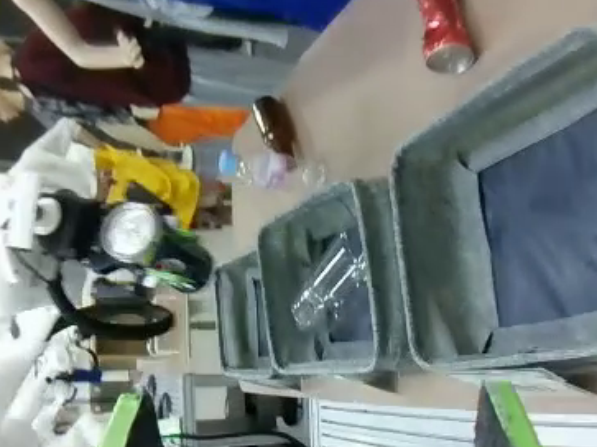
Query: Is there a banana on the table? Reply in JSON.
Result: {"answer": "no"}
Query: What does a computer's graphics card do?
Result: A graphics card processes and renders the images shown on a computer's display.
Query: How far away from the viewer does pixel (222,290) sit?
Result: 1169 mm
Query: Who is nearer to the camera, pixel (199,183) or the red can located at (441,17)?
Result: The red can located at (441,17)
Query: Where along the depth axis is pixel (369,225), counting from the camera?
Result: 643 mm
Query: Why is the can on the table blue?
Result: The can on the table is actually red, not blue.
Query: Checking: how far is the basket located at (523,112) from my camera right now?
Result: 508 mm
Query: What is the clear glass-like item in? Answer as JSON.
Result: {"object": "clear glass-like item", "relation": "in", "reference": "middle grey bin"}
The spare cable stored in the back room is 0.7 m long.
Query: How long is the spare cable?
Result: The spare cable is 0.7 m long.
